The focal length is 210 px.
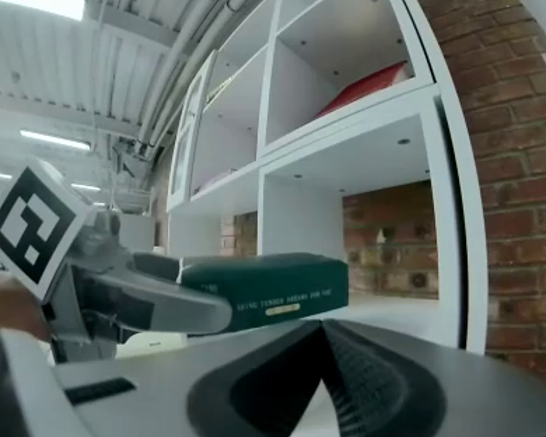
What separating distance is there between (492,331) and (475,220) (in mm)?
378

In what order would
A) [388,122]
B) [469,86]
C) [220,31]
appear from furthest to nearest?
[220,31]
[469,86]
[388,122]

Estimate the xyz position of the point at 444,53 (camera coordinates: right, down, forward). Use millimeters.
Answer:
(426, -445, 351)

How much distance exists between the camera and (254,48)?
734mm

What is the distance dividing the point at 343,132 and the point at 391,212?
322mm

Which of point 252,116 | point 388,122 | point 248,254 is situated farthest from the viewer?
point 248,254

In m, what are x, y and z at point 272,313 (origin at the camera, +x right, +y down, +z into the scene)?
(-0.002, 0.078, 0.169)

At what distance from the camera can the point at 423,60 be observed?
0.508 ft

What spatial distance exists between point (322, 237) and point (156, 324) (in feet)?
1.159

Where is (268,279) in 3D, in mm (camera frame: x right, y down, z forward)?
(-5, 49, 170)

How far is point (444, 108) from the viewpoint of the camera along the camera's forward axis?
0.141m

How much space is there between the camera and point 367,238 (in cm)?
51.0

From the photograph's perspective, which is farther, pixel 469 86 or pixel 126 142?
pixel 126 142

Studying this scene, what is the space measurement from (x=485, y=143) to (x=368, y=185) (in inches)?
11.19

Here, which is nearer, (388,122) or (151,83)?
(388,122)

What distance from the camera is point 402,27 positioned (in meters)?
0.174

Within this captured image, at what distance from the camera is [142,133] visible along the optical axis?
2538mm

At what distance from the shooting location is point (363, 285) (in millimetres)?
507

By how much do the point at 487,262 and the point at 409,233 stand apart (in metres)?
0.184

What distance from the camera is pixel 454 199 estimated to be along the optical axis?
13.5 cm

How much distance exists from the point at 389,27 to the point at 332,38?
131 mm

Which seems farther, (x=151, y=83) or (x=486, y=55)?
(x=151, y=83)

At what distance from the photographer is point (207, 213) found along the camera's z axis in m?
0.894
